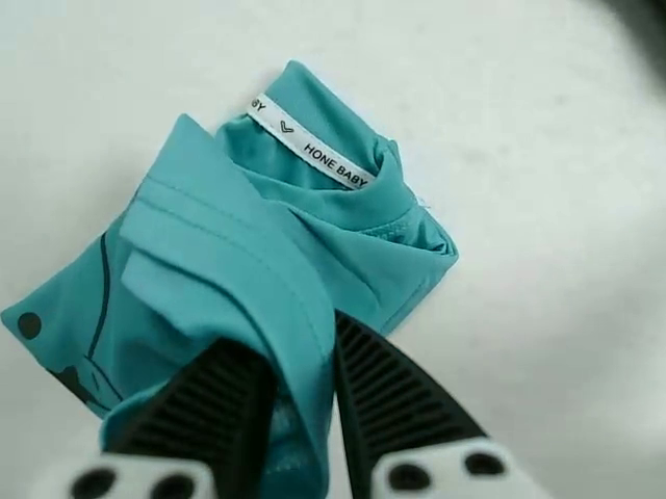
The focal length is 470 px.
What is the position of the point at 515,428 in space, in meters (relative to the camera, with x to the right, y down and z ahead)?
(0.085, 0.084, 0.219)

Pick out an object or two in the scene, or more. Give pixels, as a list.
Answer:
- teal shirt (260, 238)

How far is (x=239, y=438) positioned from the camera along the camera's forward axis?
87mm

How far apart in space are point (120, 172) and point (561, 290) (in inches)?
8.03

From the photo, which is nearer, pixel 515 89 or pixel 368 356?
pixel 368 356

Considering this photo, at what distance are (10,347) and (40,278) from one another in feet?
0.124

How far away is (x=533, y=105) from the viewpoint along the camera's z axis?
200 millimetres

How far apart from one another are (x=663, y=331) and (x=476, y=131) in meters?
0.123

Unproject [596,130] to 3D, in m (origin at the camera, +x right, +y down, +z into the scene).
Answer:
(0.112, -0.050, 0.200)

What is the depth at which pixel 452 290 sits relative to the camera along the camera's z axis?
0.212 meters

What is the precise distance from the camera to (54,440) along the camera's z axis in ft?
0.748

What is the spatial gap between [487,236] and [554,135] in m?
0.051

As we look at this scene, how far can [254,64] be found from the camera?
0.670 feet

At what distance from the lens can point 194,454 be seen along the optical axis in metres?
0.083

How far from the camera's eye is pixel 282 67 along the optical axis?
204mm

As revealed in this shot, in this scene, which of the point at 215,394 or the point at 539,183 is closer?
the point at 215,394

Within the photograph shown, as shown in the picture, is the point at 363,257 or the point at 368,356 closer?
the point at 368,356

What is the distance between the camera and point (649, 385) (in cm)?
21.3
